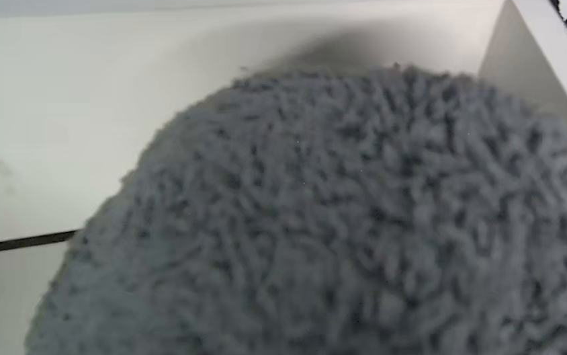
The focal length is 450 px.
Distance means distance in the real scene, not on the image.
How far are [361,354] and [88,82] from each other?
98mm

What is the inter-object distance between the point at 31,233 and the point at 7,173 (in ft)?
0.104

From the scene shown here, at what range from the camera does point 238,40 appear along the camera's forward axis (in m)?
0.113

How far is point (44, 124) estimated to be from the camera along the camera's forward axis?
0.136m

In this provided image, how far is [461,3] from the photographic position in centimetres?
10.6

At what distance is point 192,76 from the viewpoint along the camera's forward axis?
0.400 ft

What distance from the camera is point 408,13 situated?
0.107m

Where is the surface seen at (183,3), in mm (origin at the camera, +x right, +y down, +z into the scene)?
(-22, -37, 106)

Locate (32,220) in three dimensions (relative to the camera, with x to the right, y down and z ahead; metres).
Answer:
(-0.078, 0.011, 0.172)

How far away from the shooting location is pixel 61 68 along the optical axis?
0.394ft

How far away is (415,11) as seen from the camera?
107 mm

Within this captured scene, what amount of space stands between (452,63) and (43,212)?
0.137m

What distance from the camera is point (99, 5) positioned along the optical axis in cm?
10.8
